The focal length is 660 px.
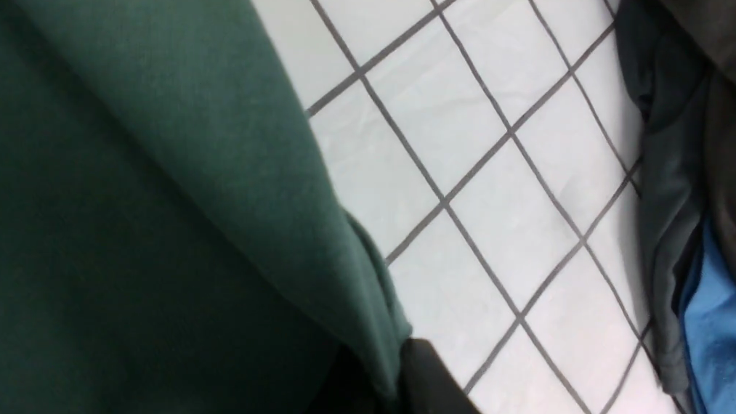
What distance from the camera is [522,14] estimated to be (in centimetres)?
22.7

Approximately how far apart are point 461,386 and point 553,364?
3.8 cm

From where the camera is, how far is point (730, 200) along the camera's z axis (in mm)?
232

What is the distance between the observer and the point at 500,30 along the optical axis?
0.724 feet

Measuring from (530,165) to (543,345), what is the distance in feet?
0.194

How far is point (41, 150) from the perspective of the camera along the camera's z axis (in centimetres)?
13.1

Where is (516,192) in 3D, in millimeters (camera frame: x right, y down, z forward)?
(48, -5, 215)

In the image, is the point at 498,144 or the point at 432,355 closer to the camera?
the point at 432,355

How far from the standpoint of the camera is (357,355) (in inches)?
4.11

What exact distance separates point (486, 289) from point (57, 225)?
12.3cm

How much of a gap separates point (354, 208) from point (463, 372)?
0.195 feet

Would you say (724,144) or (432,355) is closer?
(432,355)

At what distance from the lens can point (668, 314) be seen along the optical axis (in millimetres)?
239

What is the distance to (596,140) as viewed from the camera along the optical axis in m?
0.241

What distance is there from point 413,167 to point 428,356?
0.094m

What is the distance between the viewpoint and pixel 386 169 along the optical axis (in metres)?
0.188

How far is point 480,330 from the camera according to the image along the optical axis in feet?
0.654

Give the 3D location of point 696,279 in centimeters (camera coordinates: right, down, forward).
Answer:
(11.9, 2.6, 24.1)

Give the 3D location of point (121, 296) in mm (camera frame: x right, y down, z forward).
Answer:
(-50, 18, 134)

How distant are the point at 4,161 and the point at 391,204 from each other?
0.320 ft
